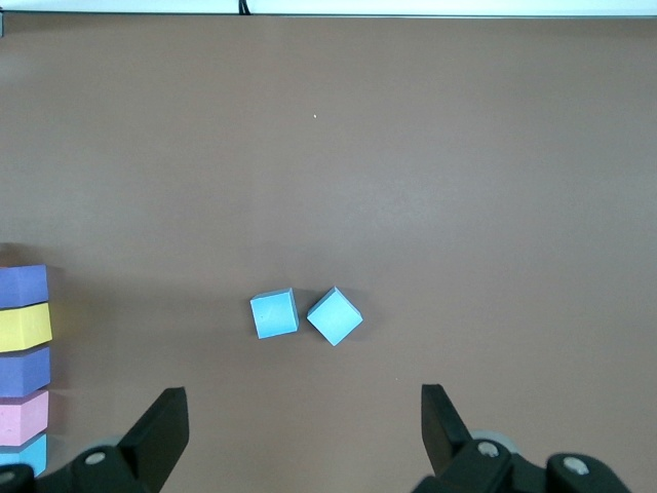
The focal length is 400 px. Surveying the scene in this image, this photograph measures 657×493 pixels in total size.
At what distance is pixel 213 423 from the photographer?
658 millimetres

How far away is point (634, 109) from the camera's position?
63.8cm

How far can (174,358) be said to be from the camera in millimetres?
655

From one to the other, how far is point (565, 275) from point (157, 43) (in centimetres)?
76.5

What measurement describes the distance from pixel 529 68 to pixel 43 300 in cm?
87.3

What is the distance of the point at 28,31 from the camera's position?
63.8 centimetres

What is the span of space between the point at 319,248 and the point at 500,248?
295mm

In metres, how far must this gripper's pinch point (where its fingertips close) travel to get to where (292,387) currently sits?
0.52

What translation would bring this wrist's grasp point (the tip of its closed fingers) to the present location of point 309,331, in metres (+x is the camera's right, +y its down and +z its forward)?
(-0.025, 0.077, 0.489)

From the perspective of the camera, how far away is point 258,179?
64.5 centimetres

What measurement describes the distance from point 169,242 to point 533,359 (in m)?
0.63

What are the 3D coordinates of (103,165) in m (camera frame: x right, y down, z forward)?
(-0.373, -0.135, 0.645)

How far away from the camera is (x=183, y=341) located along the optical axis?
2.145 feet

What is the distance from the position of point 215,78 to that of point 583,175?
0.62m

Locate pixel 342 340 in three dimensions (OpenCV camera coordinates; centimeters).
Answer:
(1.9, 15.2, 65.3)

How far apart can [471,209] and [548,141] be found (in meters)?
0.17

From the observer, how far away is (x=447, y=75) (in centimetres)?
63.8

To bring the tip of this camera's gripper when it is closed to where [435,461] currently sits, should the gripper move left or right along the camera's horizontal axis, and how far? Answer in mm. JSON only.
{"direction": "right", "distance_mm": 45}

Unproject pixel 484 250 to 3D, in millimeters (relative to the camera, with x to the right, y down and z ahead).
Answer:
(250, 3, 647)

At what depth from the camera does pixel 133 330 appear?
0.65m

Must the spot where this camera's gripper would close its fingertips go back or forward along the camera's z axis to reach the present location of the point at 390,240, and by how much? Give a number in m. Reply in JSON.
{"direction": "forward", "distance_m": 0.484}

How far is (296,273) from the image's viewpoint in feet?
2.13
